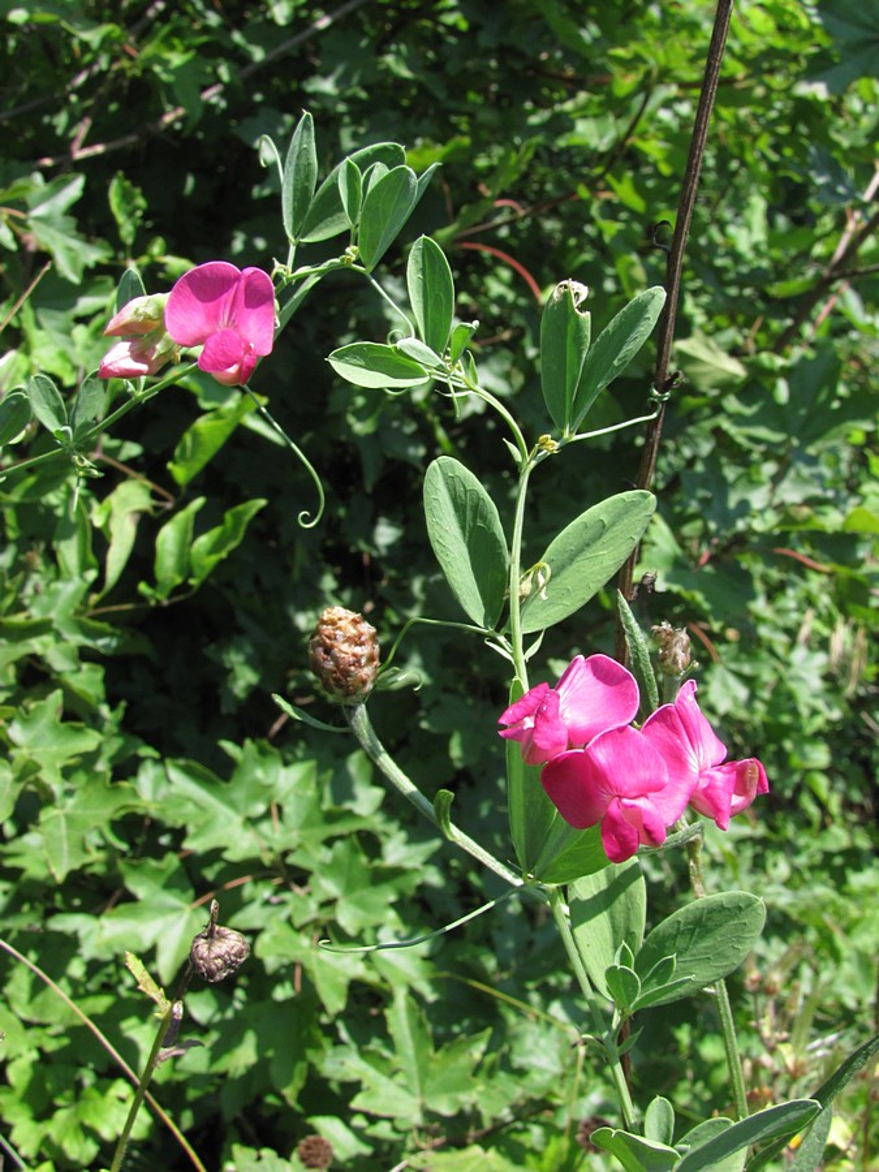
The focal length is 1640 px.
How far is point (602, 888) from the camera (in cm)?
28.5
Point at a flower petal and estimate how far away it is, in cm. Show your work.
Position in the image: (684, 736)
Endpoints: (671, 705), (698, 776)
Apparent size = √((698 - 671)² + (776 - 705)²) = 76 px
Physical size ≈ 1.2 cm
Distance from the camera = focal length · physical size / apparent size = 1640 · 1.2 / 76 = 25.9 cm
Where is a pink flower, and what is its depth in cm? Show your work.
Position in the image: (617, 791)
Endpoints: (548, 763), (680, 815)
Apparent size = √((680 - 548)² + (815 - 763)²) = 142 px
Physical size ≈ 2.1 cm
Distance from the camera = focal length · physical size / apparent size = 1640 · 2.1 / 142 = 24.3 cm
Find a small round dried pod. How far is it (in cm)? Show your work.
Position in the image: (344, 655)
Endpoints: (335, 607), (353, 703)
Apparent size = √((353 - 335)² + (703 - 607)²) = 98 px
Physical size ≈ 1.7 cm
Distance from the camera = focal length · physical size / apparent size = 1640 · 1.7 / 98 = 28.4 cm
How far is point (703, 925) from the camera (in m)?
0.269
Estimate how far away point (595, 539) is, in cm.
28.2
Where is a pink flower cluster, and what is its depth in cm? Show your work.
Position in the image: (627, 757)
Endpoints: (509, 707), (746, 806)
Apparent size = √((746 - 509)² + (806 - 707)²) = 257 px
Physical size ≈ 3.9 cm
Distance from the camera = focal length · physical size / apparent size = 1640 · 3.9 / 257 = 24.9 cm
